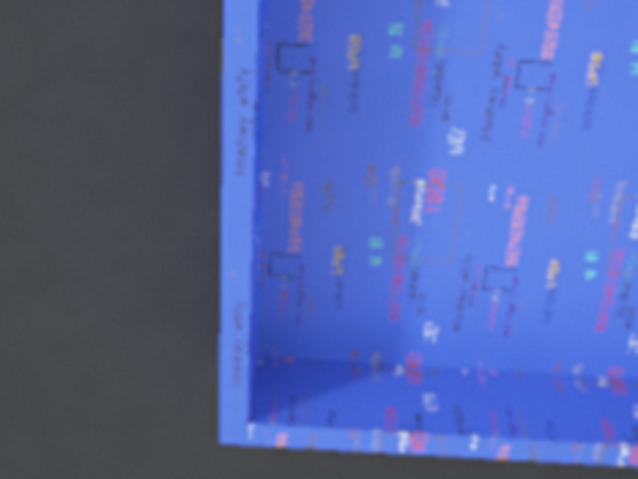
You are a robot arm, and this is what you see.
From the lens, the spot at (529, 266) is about twenty-three centimetres away.
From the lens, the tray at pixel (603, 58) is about twenty-one centimetres away.
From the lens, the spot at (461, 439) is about twenty-two centimetres away.
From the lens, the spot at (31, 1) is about twenty-one centimetres away.
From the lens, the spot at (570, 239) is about twenty-three centimetres away.
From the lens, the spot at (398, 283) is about twenty-four centimetres away.
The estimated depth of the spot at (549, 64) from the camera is twenty-one centimetres.
